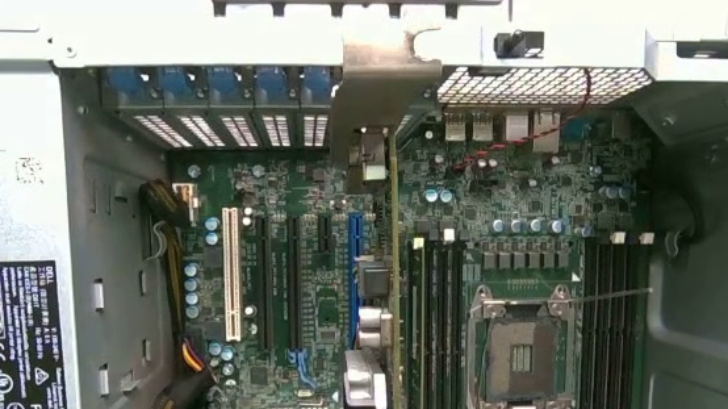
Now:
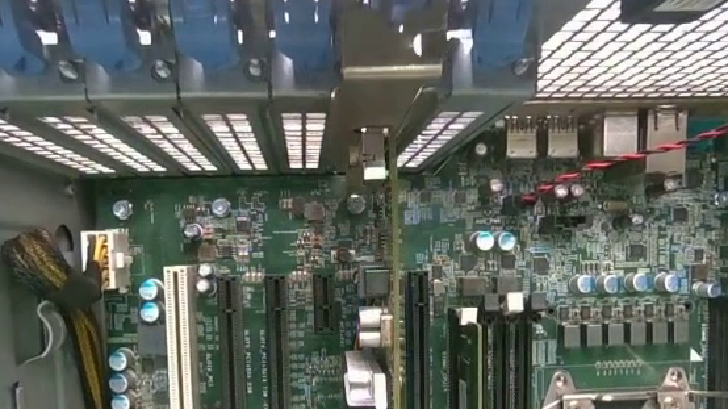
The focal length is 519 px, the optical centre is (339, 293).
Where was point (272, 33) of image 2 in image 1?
[302, 76]
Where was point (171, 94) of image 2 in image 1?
[250, 105]
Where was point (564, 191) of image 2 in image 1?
[484, 163]
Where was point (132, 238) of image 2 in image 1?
[199, 190]
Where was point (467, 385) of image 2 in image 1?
[417, 289]
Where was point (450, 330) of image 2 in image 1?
[408, 255]
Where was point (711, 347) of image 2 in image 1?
[586, 272]
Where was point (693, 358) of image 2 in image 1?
[574, 279]
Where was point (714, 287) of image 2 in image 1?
[586, 230]
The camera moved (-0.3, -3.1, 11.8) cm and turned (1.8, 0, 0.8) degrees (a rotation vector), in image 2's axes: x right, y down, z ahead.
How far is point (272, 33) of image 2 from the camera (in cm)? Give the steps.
Same point in image 1: (302, 76)
Lens distortion: small
Without the rotation = (302, 76) rotated by (-1.8, 0, -0.8) degrees = (300, 95)
Disparity in y = 95 - 33 = 62 px
Pixels from centre = 95 - 293 = -198 px
Depth = (focal length · move down - pixels from centre · move ahead) / disparity = (519 · (-3.1) - (-198) · 11.8) / 62 = (-1608.9 - (-2336.4)) / 62 = 727.5 / 62 = 11.7 cm
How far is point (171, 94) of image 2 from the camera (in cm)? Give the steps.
Same point in image 1: (250, 105)
Lens distortion: small
Without the rotation = (250, 105) rotated by (-1.8, 0, -0.8) degrees = (248, 124)
Disparity in x = 248 - 171 = 77 px
Pixels from centre = 248 - 339 = -91 px
Depth = (focal length · move right - pixels from centre · move ahead) / disparity = (519 · (-0.3) - (-91) · 11.8) / 77 = (-155.7 - (-1073.8)) / 77 = 918.1 / 77 = 11.9 cm
